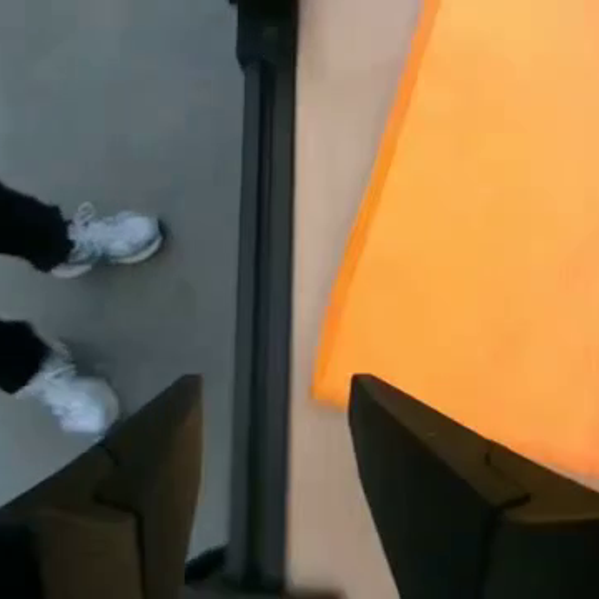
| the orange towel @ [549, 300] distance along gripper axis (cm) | 5.5 |
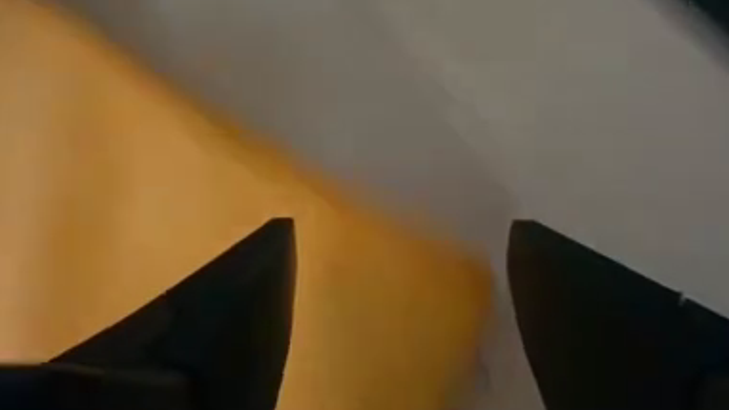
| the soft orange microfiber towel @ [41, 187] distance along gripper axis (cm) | 6.0 |
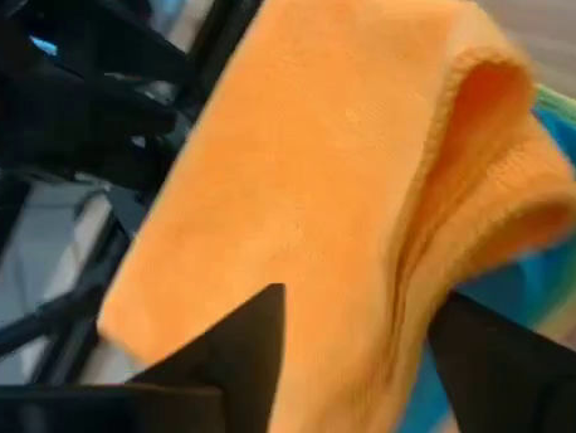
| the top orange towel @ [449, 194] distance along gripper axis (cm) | 1.0 |
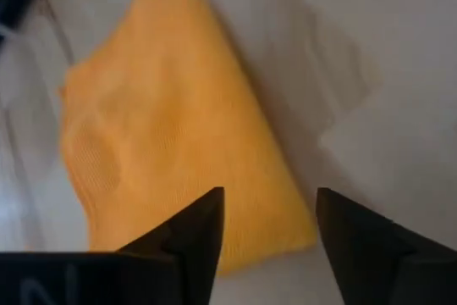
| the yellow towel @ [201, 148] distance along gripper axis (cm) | 6.0 |
